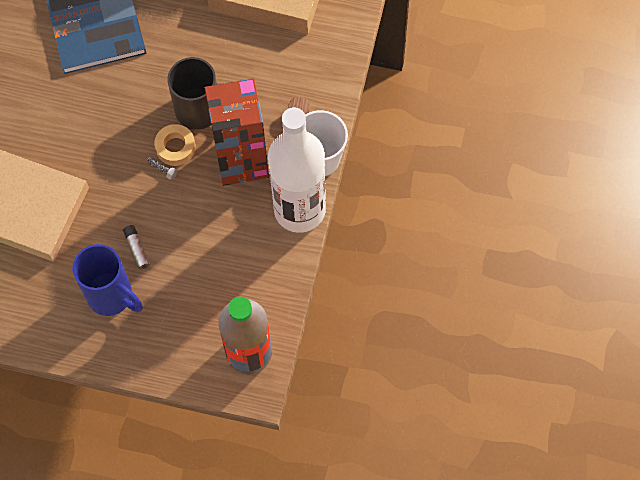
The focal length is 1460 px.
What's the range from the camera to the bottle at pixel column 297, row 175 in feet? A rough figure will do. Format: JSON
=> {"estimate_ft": 6}
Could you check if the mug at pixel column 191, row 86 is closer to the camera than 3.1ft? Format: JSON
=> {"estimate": false}
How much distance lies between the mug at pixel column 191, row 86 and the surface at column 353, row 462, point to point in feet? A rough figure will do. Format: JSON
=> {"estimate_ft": 3}
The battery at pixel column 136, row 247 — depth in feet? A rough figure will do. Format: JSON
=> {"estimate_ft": 7}
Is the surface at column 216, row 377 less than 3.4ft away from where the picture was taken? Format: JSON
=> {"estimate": false}
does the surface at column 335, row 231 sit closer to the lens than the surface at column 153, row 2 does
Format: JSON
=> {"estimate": false}
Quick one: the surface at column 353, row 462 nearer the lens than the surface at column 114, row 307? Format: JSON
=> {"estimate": false}
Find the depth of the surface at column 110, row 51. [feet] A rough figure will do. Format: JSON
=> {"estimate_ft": 7}
